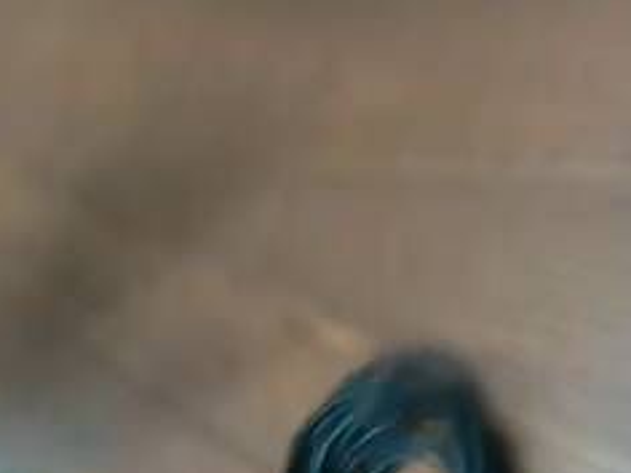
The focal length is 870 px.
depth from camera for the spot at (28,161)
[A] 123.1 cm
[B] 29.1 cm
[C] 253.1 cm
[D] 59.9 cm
D
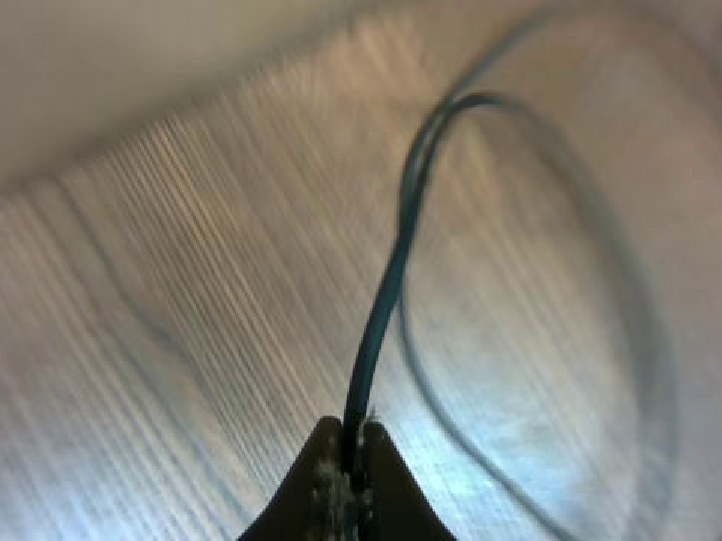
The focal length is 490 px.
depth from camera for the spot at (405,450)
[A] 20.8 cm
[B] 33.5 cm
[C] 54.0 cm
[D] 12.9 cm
A
